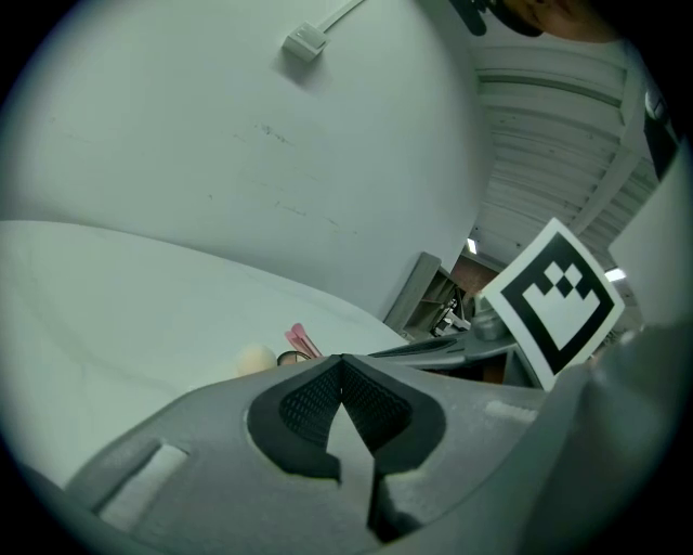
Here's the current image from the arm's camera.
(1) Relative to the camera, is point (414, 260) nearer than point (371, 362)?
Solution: no
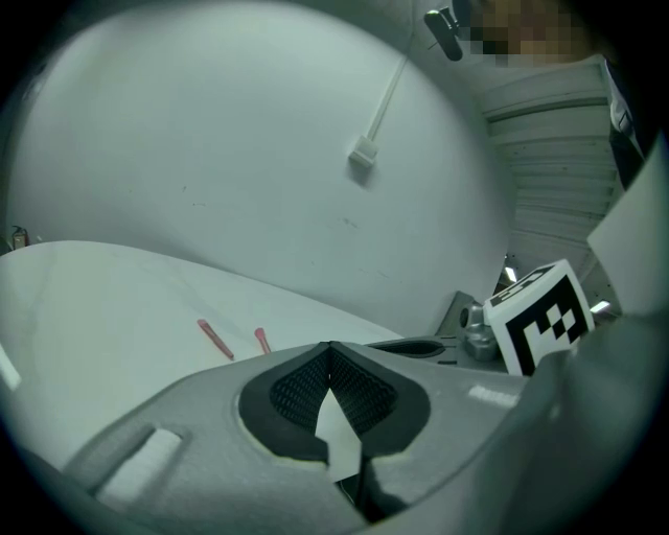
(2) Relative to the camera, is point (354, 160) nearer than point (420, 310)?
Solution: yes
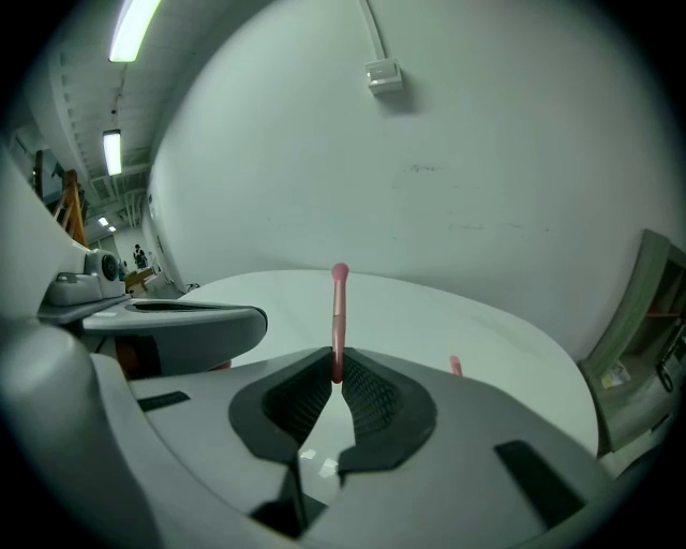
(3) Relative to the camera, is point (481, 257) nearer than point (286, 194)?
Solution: yes
